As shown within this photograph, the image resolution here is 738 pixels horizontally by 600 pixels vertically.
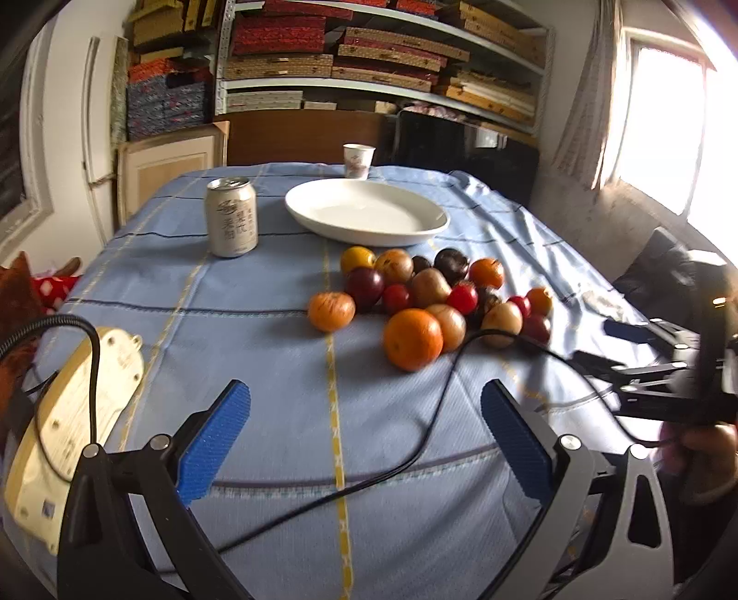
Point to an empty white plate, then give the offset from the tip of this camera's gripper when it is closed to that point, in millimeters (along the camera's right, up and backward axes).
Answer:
(367, 209), offset (4, 201, -352)

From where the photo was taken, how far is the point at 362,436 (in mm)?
167

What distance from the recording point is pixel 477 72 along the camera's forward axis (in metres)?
1.222

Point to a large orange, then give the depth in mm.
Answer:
[412, 339], 206 mm

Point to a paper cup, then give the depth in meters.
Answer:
[359, 160], 0.604 meters

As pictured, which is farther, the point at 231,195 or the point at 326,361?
the point at 231,195

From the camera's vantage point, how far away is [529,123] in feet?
4.378

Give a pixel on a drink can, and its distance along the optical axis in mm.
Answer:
(231, 216), 288 mm

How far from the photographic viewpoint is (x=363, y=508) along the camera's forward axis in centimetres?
12.6

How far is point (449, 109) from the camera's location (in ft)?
4.410

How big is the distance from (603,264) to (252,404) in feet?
5.716

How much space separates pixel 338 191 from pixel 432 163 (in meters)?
1.082

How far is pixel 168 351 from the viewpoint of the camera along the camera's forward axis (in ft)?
0.661

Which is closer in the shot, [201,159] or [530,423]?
[530,423]

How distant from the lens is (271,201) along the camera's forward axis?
0.480m

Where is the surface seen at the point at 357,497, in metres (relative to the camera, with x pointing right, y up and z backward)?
(-0.004, -0.107, -0.131)

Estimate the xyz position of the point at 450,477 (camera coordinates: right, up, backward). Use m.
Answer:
(0.051, -0.103, -0.142)

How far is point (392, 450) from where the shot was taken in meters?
0.159

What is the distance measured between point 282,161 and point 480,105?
45.11 inches

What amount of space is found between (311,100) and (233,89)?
1.401 feet

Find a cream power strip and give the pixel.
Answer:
(69, 416)

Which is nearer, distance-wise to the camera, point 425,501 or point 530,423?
point 530,423
